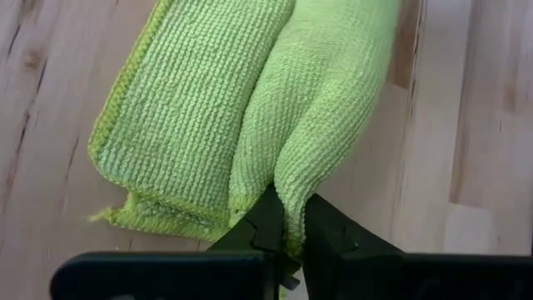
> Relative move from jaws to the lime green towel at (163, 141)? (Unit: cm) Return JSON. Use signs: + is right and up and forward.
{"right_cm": -4, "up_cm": 3, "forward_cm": -1}
